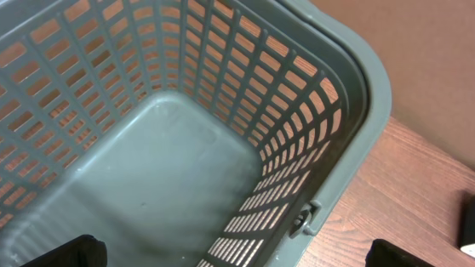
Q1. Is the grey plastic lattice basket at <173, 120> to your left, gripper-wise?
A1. Yes

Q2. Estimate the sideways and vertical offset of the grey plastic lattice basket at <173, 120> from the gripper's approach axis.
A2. The gripper should go 10.2 centimetres left and 8.3 centimetres down.

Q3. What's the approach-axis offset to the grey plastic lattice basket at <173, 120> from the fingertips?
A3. Looks like 37.5 centimetres.

